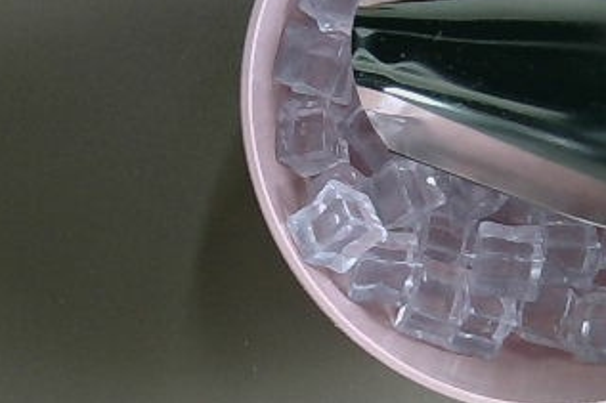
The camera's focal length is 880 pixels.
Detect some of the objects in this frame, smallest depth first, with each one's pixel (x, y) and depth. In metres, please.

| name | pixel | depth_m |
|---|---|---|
| clear plastic ice cube | [341, 222] | 0.296 |
| clear plastic ice cube | [310, 60] | 0.305 |
| clear plastic ice cube | [310, 142] | 0.311 |
| clear plastic ice cube | [404, 191] | 0.312 |
| clear plastic ice cube | [387, 270] | 0.320 |
| clear plastic ice cube | [444, 237] | 0.320 |
| clear plastic ice cube | [505, 260] | 0.321 |
| clear plastic ice cube | [572, 249] | 0.323 |
| clear plastic ice cube | [541, 321] | 0.324 |

